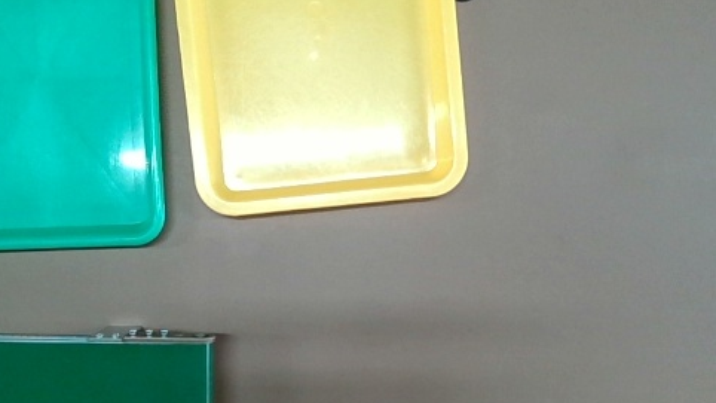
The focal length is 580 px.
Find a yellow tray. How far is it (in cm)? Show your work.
Position in the image: (321, 66)
Endpoints: (183, 59), (457, 34)
Size in pixels = sqrt((457 - 183)^2 + (59 - 34)^2) = 275 px
True size: about 26.3 cm
Depth = focal length * true size / size in pixels = 580 * 26.3 / 275 = 55.5 cm
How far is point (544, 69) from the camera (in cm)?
57.3
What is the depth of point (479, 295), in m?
0.589
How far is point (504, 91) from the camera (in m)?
0.575
